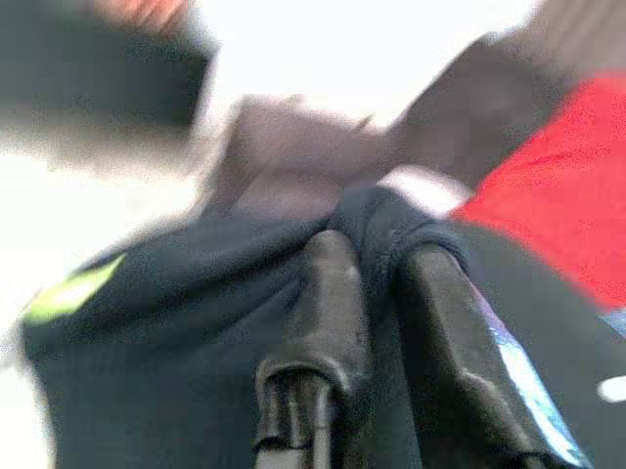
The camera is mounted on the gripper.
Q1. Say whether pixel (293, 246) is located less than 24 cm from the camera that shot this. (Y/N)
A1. Y.

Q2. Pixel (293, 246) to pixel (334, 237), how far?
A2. I get 2.7 cm.

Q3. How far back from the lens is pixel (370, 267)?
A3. Roughly 8.2 cm from the viewpoint.

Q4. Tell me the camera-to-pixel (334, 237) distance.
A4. The depth is 8.7 cm.

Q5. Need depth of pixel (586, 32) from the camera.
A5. 103.7 cm from the camera.

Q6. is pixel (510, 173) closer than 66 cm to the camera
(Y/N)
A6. N.

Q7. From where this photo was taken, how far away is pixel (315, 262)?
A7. 7.6 cm.

